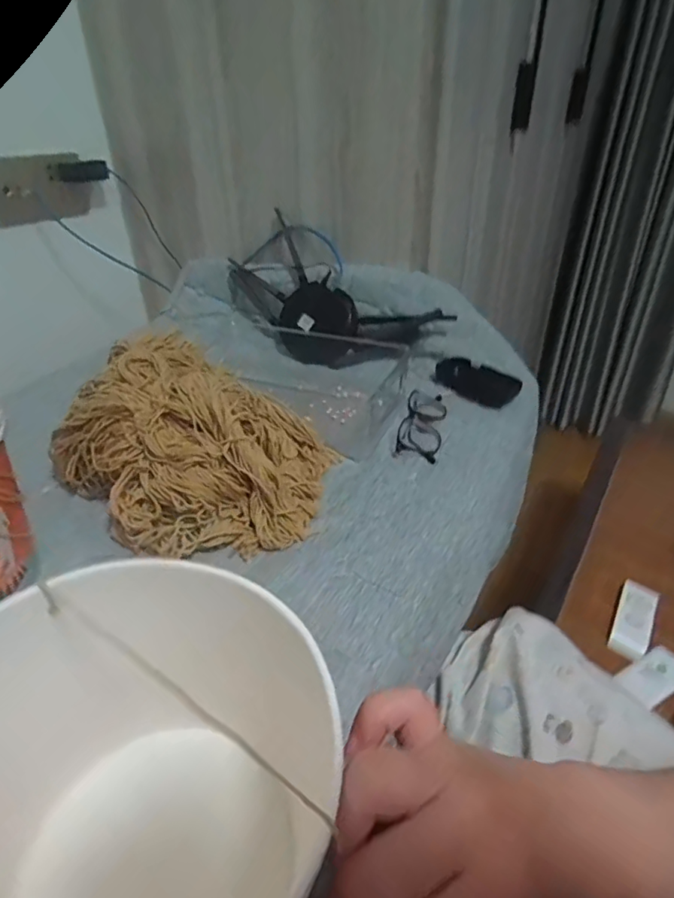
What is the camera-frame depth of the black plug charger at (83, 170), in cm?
89.3
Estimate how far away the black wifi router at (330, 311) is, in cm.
77.8
